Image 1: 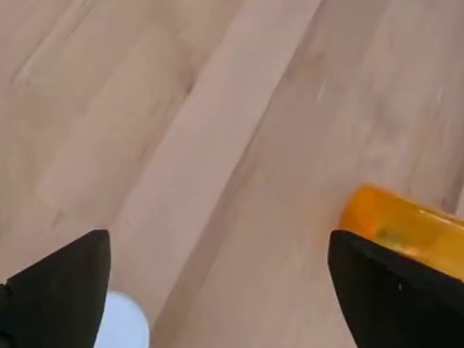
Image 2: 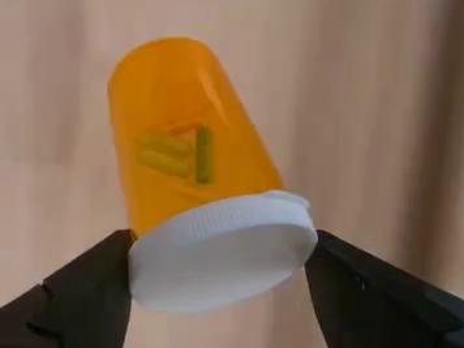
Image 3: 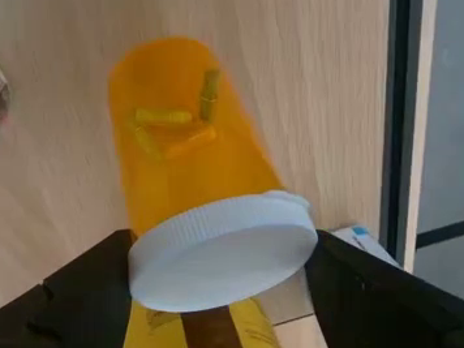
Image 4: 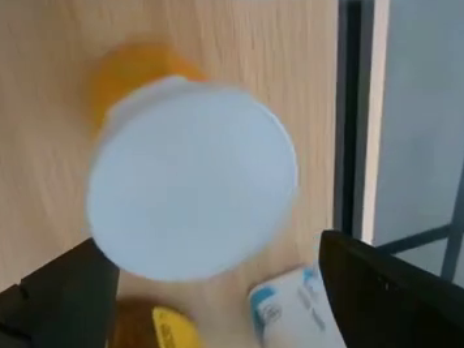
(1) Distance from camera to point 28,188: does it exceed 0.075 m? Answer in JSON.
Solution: {"result": true}
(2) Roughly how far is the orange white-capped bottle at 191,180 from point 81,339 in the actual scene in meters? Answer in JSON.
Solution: {"result_m": 0.036}
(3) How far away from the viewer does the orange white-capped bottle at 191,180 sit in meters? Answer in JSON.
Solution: {"result_m": 0.083}
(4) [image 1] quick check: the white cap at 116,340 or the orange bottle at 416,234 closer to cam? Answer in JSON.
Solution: {"result": "white cap"}
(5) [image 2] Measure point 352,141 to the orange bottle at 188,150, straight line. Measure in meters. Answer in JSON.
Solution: {"result_m": 0.155}
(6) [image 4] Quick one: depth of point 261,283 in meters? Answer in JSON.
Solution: {"result_m": 0.200}
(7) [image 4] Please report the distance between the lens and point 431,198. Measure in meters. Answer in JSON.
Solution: {"result_m": 1.493}
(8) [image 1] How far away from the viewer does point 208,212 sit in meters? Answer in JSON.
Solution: {"result_m": 0.242}
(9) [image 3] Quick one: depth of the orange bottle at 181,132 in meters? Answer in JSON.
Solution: {"result_m": 0.100}
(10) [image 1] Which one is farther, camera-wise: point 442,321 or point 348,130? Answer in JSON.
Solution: {"result": "point 348,130"}
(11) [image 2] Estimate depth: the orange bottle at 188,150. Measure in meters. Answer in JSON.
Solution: {"result_m": 0.096}
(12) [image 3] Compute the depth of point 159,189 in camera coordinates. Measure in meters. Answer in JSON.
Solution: {"result_m": 0.093}
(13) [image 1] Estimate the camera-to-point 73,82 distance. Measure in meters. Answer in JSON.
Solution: {"result_m": 0.242}
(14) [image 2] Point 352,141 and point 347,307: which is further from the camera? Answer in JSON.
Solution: {"result": "point 352,141"}
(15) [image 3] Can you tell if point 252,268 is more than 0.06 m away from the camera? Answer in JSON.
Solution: {"result": true}
